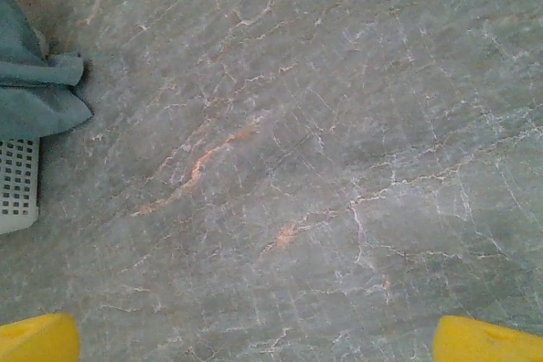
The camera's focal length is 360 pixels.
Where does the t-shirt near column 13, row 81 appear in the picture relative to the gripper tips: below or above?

The t-shirt near column 13, row 81 appears above the gripper tips in the picture.

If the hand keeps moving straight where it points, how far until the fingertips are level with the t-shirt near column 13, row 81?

35.1 cm ahead.

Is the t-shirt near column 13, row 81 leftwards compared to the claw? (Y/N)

Y.

